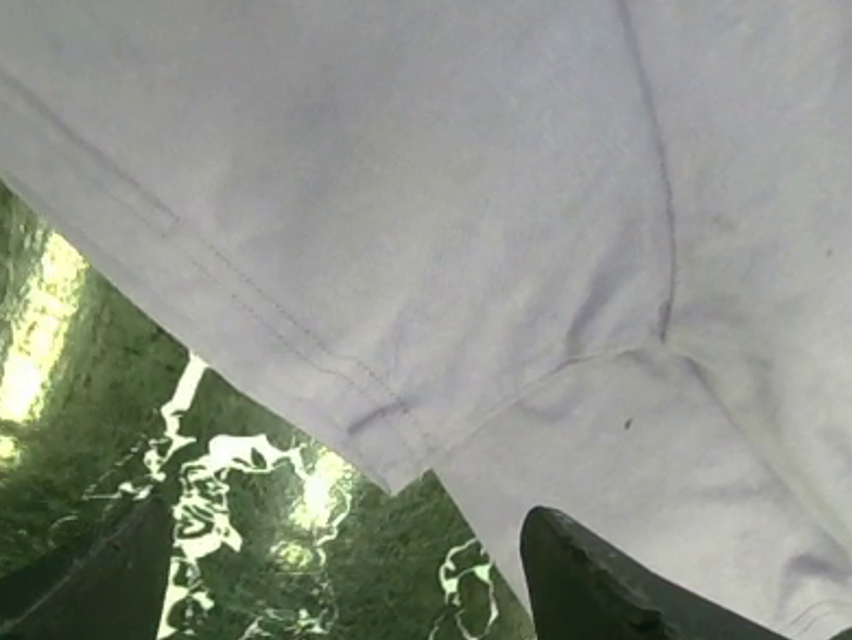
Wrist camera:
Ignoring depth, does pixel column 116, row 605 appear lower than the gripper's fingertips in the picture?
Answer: Yes.
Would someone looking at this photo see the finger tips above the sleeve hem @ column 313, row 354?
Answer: No.
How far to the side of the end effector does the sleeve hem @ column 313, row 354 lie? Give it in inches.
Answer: 0.5 inches left, approximately.
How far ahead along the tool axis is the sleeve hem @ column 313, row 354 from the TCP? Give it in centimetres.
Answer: Around 9.9 centimetres forward.
